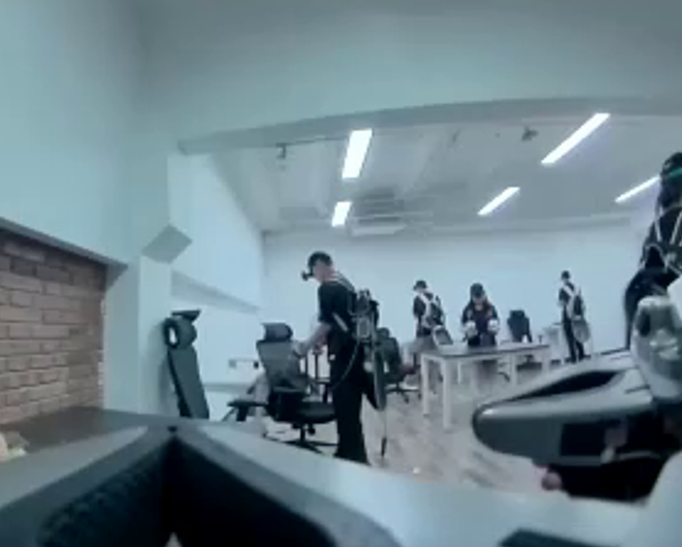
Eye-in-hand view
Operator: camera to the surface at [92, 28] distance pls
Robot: The surface at [92, 28] sits about 1.22 m away.
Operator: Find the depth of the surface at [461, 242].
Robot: I'd say 6.05 m.
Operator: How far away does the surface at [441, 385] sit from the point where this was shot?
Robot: I'd estimate 4.32 m.
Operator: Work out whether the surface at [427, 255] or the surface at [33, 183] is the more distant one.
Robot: The surface at [427, 255] is further.
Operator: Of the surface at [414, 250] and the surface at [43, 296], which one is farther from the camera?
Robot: I'd go with the surface at [414, 250].
